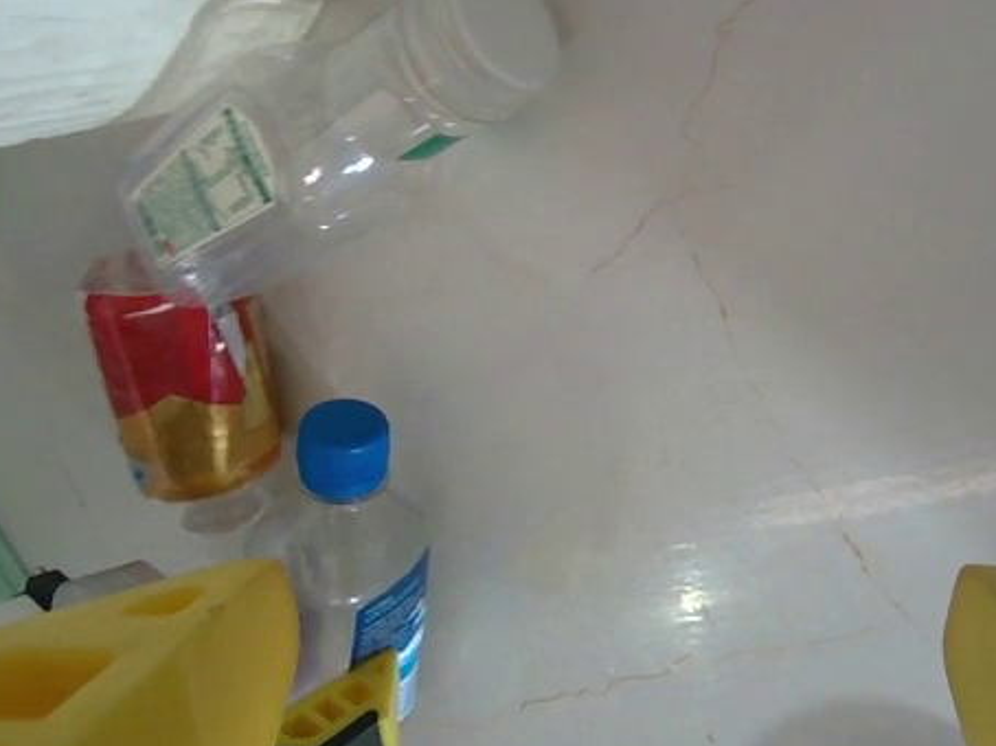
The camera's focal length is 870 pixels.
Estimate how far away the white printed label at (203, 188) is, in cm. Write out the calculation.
Real size ≈ 2.8 cm
Opposite edges: (180, 148), (227, 230)
Apparent size = √((227 - 180)² + (230 - 148)²) = 95 px
Depth = focal length × real size / apparent size = 870 × 2.8 / 95 = 25.6 cm
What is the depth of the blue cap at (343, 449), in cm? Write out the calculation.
Real size ≈ 3.5 cm
Opposite edges: (343, 400), (343, 501)
Apparent size = 501 - 400 = 101 px
Depth = focal length × real size / apparent size = 870 × 3.5 / 101 = 30.1 cm
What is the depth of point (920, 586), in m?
0.234
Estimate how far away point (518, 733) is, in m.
0.350
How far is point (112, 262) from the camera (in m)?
0.326
